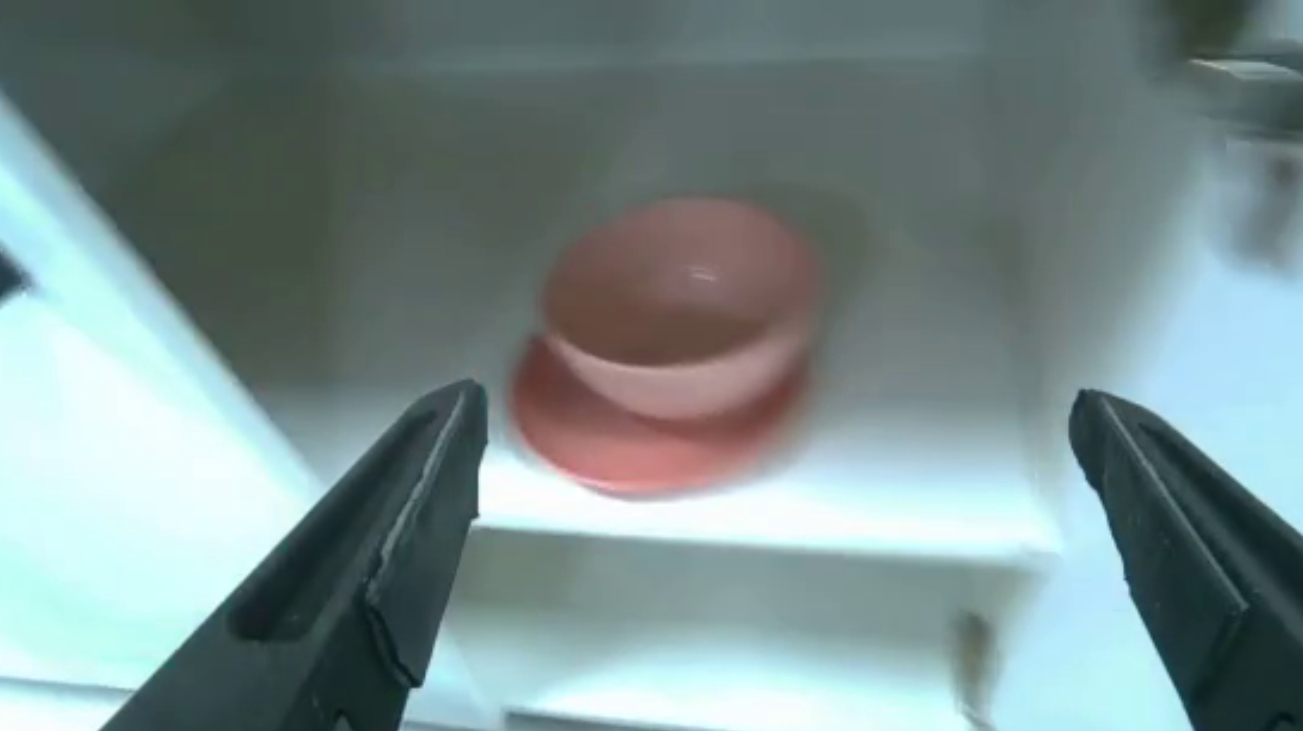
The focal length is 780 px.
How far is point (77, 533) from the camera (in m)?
0.43
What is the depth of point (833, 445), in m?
0.44
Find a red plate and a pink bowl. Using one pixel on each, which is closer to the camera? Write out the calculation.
Red plate: pixel (629, 455), depth ~ 42.8 cm
Pink bowl: pixel (684, 287), depth ~ 47.1 cm
Compare the depths: 42.8 < 47.1
Answer: red plate
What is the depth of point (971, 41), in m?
0.69
